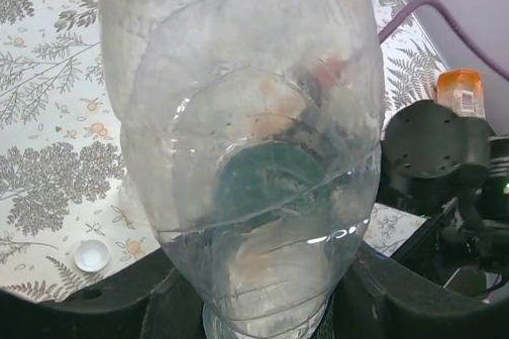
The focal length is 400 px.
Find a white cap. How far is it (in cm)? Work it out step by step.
Pixel: (92, 256)
Opposite edges: (74, 256), (109, 256)
Span in pixels = 109 - 74 = 35 px
Actual span ≈ 3.2 cm
Depth = focal length * actual span / span in pixels = 400 * 3.2 / 35 = 36.6 cm
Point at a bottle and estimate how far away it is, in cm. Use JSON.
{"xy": [460, 88], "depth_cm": 60.5}
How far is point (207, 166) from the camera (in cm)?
7.9
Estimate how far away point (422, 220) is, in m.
0.573
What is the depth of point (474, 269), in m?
0.587
